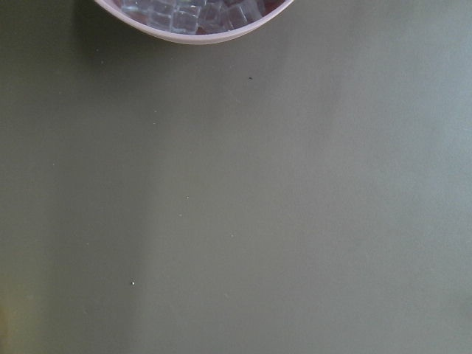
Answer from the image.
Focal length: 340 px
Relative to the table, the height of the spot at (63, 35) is zero centimetres.
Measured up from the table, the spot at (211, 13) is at five centimetres.
